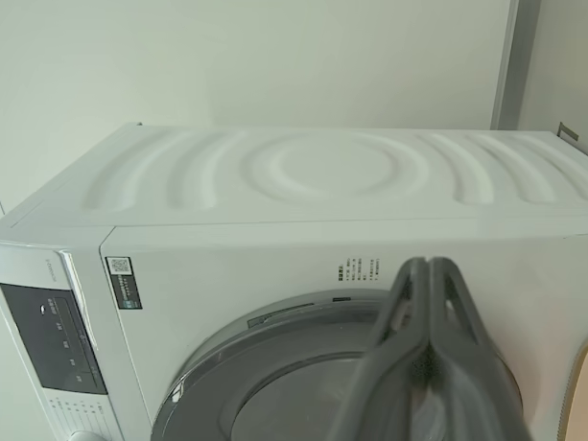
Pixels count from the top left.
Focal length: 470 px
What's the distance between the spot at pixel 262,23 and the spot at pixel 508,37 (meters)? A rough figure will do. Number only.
0.50
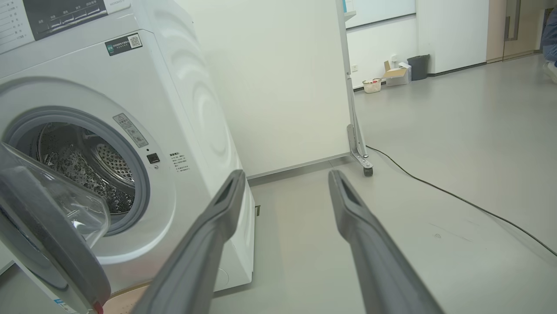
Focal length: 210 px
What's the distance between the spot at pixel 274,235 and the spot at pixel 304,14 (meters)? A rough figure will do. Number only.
0.90
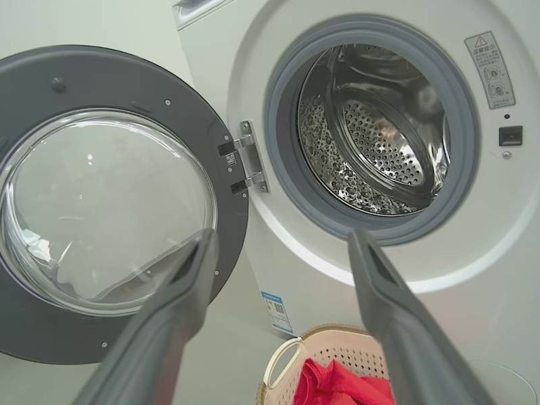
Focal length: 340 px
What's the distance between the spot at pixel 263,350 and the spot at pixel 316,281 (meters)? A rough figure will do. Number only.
0.31
